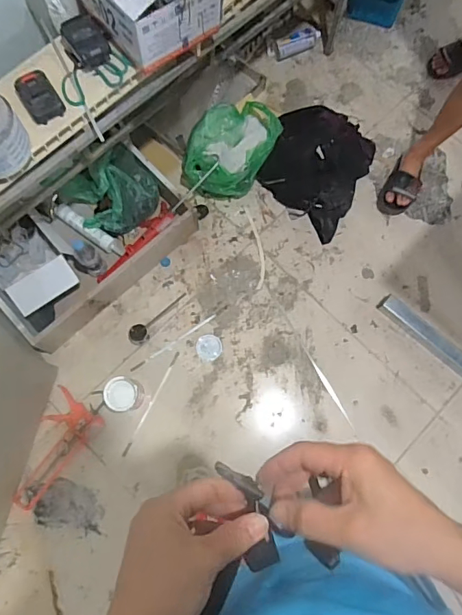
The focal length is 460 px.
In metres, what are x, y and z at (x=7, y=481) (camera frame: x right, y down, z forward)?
(-0.628, 0.487, 1.282)

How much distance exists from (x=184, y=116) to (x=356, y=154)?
0.647 metres

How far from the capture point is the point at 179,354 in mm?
1458

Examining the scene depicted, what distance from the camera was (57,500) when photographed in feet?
4.489

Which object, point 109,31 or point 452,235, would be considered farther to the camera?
point 452,235

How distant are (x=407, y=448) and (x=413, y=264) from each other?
0.610 meters

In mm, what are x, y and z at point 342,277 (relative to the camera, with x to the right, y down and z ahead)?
(374, -100, 1536)

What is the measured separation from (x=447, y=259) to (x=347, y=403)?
2.054ft

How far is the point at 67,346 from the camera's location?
1.426 meters

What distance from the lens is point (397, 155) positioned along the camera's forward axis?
5.426 ft

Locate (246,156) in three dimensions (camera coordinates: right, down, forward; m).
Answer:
(0.051, -0.498, 1.505)

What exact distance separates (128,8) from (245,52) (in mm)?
930

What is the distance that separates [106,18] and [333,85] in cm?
96.6

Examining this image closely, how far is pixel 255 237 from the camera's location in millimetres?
1567

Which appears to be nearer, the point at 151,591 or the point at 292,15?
the point at 151,591

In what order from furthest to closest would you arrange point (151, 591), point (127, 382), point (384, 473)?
point (127, 382) > point (384, 473) > point (151, 591)

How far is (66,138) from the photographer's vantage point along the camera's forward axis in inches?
42.43

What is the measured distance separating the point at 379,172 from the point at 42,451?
1.463 metres

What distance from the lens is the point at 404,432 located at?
4.647ft

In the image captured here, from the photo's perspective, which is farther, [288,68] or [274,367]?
[288,68]

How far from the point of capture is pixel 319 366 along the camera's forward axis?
146.5 centimetres

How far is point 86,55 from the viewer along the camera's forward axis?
106.1cm

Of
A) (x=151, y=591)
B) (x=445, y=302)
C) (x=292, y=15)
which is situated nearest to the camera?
(x=151, y=591)
